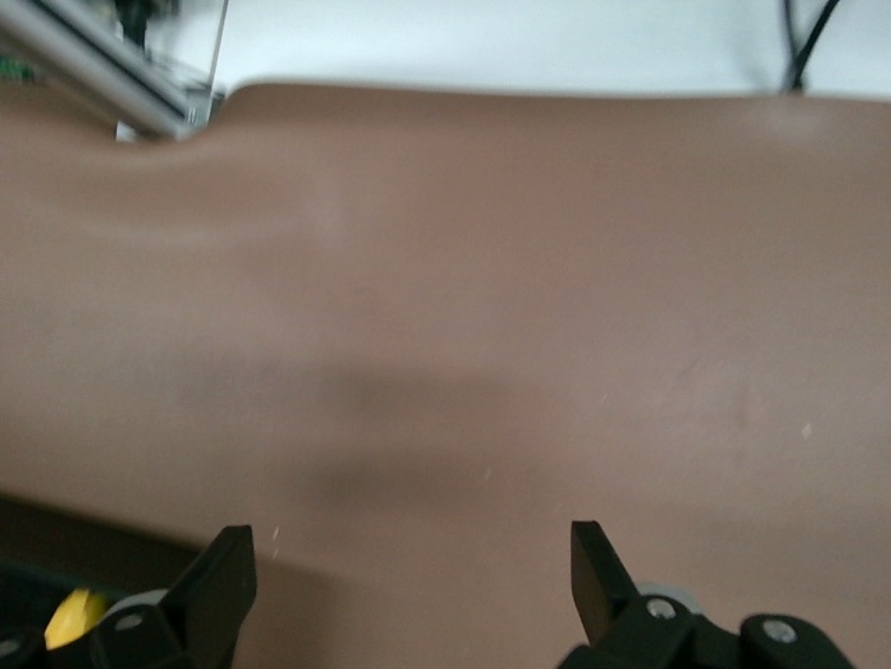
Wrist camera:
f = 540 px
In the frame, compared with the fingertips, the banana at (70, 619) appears lower.
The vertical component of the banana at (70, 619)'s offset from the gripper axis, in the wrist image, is 142 mm down.
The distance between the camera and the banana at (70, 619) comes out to 343 mm.
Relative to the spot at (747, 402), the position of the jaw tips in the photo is lower.
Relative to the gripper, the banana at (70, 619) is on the left.
